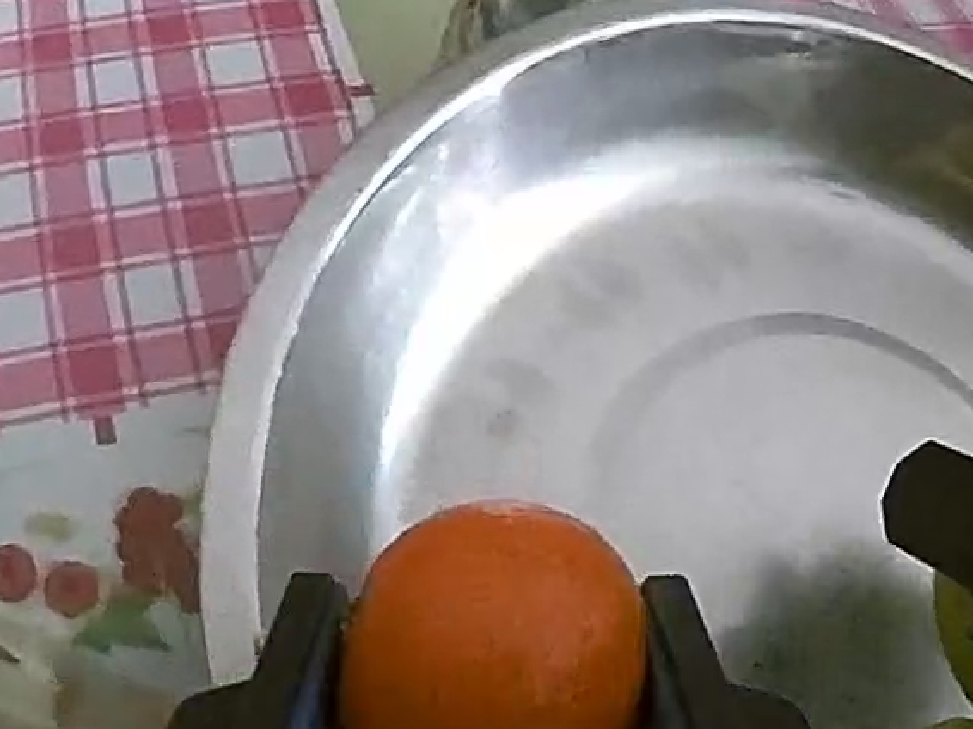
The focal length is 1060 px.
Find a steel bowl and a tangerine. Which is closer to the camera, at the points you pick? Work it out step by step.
Steel bowl: pixel (671, 267), depth ≈ 21.0 cm
Tangerine: pixel (499, 631), depth ≈ 9.4 cm
Depths: 9.4 < 21.0
Closer to the camera: tangerine
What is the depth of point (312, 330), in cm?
15.8
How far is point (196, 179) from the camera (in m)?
0.200
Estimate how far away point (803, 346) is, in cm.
20.9
